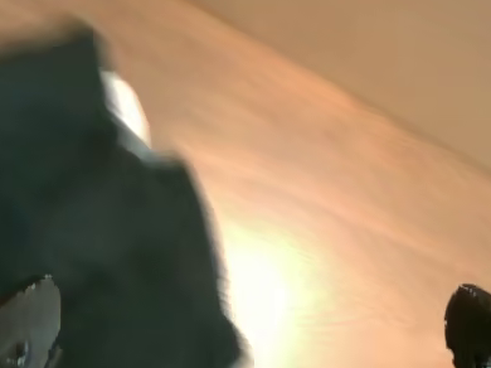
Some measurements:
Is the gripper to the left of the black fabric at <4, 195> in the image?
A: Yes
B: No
B
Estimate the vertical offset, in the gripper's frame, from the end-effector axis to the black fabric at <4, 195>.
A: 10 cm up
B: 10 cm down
B
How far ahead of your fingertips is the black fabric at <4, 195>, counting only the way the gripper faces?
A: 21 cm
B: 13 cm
A
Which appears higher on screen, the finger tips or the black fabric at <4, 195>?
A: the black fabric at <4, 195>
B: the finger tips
A
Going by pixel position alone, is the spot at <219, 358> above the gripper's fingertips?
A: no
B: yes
A
